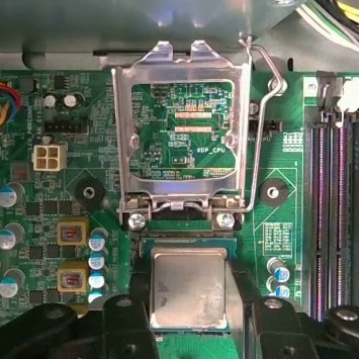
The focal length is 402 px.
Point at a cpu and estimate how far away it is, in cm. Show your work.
Position in the image: (188, 288)
Endpoints: (188, 248), (188, 328)
Apparent size = 328 − 248 = 80 px
Physical size ≈ 3.2 cm
Distance from the camera = focal length × physical size / apparent size = 402 × 3.2 / 80 = 16.1 cm
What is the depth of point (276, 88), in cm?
14.4
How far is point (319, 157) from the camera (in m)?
0.160
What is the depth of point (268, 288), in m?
0.164
